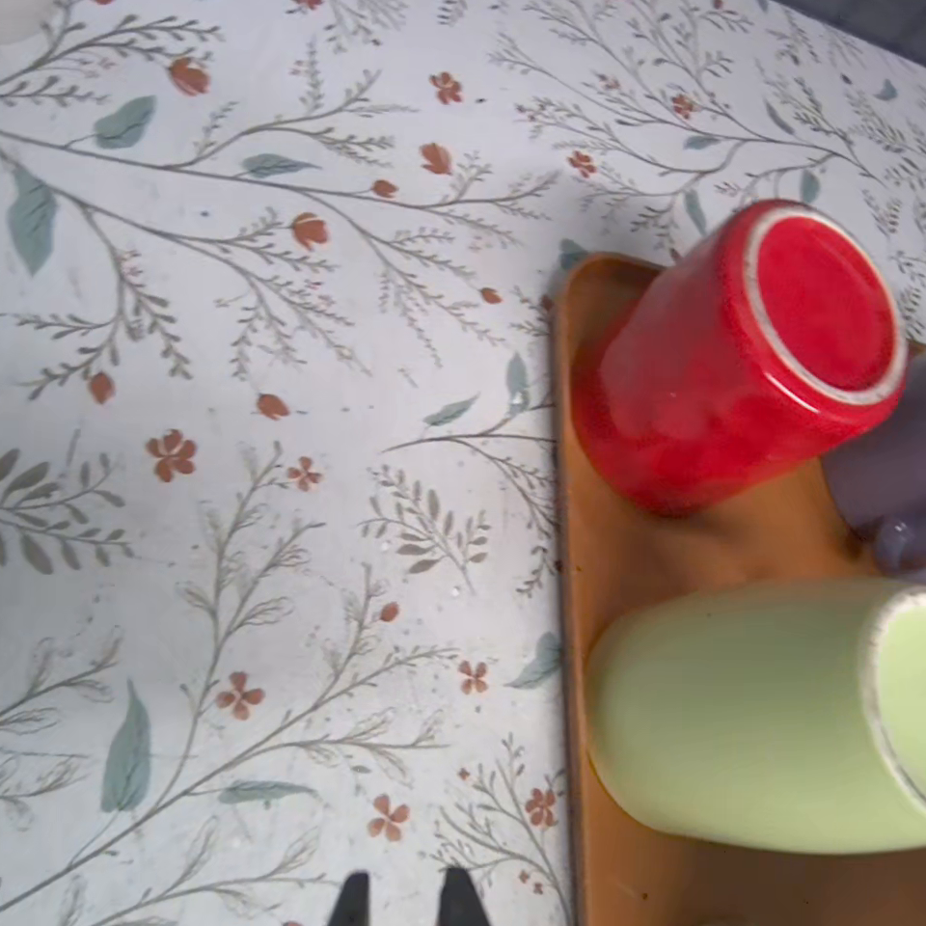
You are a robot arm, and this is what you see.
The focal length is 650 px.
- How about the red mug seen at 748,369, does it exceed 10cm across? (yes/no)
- No.
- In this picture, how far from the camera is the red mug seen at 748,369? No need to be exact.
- The depth is 21cm.
